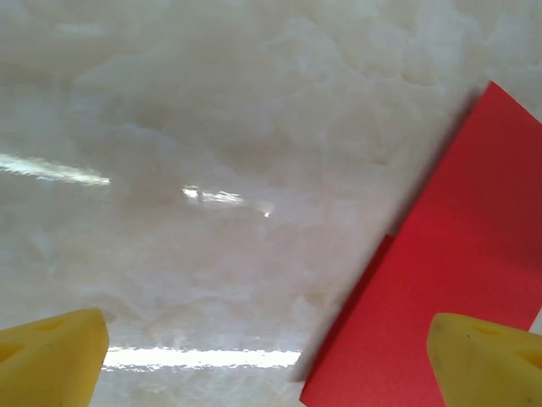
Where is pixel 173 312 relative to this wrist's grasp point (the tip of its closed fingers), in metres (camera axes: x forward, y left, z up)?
(0.049, 0.041, -0.011)

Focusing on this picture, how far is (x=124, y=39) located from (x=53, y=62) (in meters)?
0.026

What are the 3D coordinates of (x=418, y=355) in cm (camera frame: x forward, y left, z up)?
(19.4, -9.0, -8.8)

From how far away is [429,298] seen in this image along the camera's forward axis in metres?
0.191

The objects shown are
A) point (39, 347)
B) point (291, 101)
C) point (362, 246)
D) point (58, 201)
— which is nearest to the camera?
point (39, 347)

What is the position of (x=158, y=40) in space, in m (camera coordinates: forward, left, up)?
(0.127, 0.041, 0.064)

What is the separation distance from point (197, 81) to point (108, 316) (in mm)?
102

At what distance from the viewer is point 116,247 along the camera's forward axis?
13.2cm

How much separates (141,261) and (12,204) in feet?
0.163

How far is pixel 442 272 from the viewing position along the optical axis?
0.192 meters

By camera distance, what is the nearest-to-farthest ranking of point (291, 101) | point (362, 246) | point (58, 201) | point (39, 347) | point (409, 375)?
point (39, 347) → point (58, 201) → point (291, 101) → point (362, 246) → point (409, 375)

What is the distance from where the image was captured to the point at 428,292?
0.190 metres

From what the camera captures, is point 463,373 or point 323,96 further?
point 323,96

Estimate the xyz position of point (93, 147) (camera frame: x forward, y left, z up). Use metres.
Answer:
(0.125, 0.065, 0.022)

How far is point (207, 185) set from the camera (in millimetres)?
141

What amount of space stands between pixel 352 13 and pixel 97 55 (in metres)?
0.112

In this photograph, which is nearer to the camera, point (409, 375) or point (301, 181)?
point (301, 181)

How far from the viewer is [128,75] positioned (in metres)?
0.125

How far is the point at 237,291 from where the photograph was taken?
0.497 ft

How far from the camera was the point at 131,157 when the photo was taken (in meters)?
0.129

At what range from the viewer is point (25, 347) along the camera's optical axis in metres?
0.069

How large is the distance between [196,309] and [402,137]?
0.131m

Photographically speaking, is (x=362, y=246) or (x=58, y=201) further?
(x=362, y=246)

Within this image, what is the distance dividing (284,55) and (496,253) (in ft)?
0.576

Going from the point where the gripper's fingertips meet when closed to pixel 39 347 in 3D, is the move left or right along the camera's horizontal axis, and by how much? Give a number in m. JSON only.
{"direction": "left", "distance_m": 0.048}

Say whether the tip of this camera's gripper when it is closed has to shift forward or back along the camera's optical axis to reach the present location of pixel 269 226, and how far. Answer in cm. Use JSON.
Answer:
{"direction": "forward", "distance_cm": 5.9}

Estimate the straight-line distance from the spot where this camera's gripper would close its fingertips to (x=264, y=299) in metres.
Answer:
0.064
